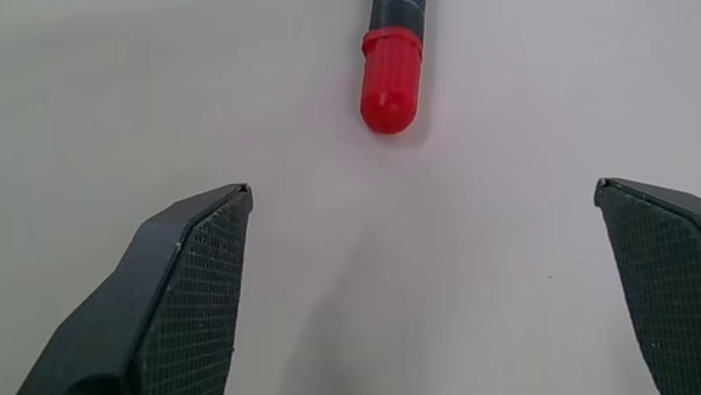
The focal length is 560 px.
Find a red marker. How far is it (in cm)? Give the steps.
Location: (392, 46)
Edges: (372, 9), (424, 12)
Size in pixels = sqrt((424 - 372)^2 + (12 - 9)^2) = 52 px
True size: about 1.7 cm
Distance = focal length * true size / size in pixels = 560 * 1.7 / 52 = 18.3 cm
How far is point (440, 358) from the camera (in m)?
0.126
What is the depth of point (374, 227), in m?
0.143
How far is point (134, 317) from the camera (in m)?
0.062
